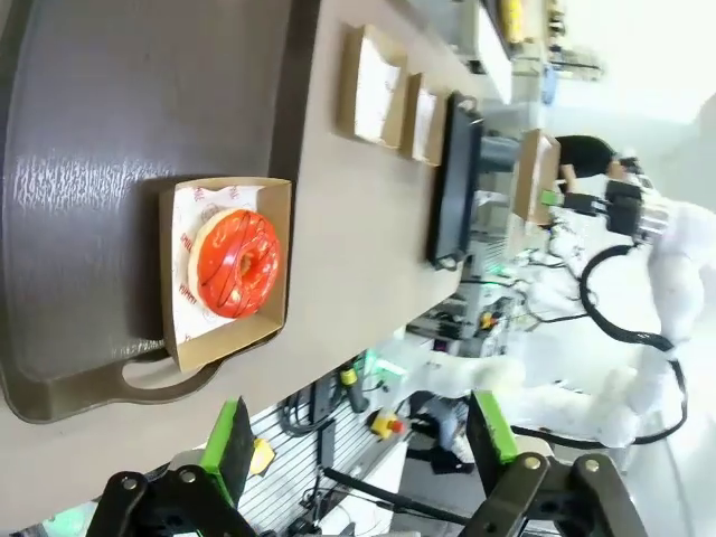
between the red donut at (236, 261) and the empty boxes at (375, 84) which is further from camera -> the empty boxes
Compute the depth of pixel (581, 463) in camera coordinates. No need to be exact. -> 9 cm
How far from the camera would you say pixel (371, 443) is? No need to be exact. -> 119 cm
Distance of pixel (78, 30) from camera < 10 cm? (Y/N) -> N
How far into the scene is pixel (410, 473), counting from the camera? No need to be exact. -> 315 cm
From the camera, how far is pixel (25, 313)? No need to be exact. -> 20 cm
